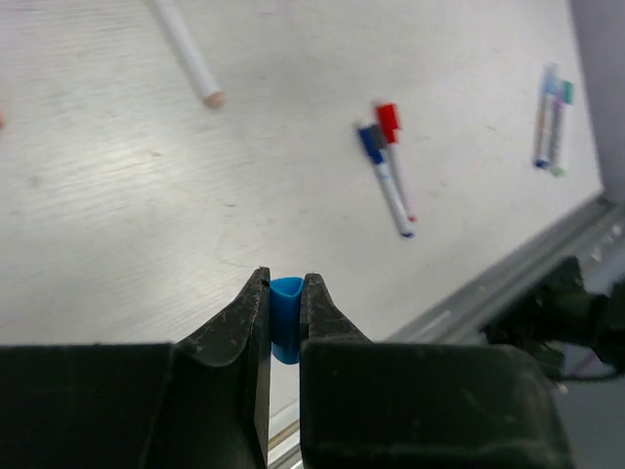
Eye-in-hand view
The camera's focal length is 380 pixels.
Can you estimate how far pixel (370, 274) is from pixel (431, 250) (mm)? Roughly is fine.
Approx. 78 millimeters.
What is the distance between pixel (435, 301) and pixel (579, 299), measured point to point (mm)? Roughly is fine.
Approx. 180 millimeters.
Camera distance of pixel (579, 299) (mm)? Roughly is fine.
Approx. 415 millimeters.
Can you estimate how far pixel (295, 200) is from pixel (397, 182) (mm)? Roughly is fine.
Approx. 106 millimeters.
Tell me the distance from the viewpoint to pixel (397, 182). (Unit: mm) Roughly is fine.
Approx. 343 millimeters.
Assess if pixel (179, 291) is at a larger distance from the camera than pixel (370, 274).
No.
distance from camera to pixel (435, 301) (mm)? Roughly is fine.
Approx. 370 millimeters.
Work out which of pixel (431, 250) and pixel (295, 200) is closer to the camera.
Pixel (295, 200).
